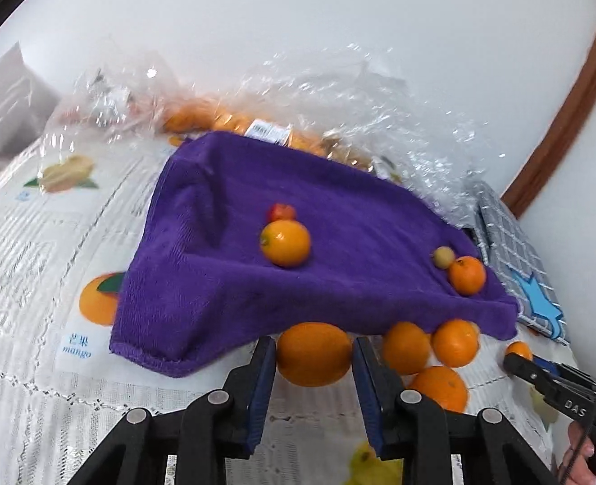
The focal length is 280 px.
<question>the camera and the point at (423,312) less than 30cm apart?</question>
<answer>Yes.</answer>
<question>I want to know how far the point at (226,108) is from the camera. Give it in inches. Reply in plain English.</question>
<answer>The camera sees the point at (226,108) at a depth of 14in.</answer>
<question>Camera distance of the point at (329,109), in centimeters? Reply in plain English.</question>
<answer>The range from the camera to the point at (329,109) is 40cm.</answer>
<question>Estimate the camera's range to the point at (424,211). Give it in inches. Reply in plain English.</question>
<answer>In camera coordinates, the point at (424,211) has a depth of 14in.</answer>
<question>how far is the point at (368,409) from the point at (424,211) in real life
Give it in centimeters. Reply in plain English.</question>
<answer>The point at (424,211) and the point at (368,409) are 33cm apart.</answer>
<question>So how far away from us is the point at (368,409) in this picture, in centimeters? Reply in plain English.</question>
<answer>The camera sees the point at (368,409) at a depth of 7cm.</answer>
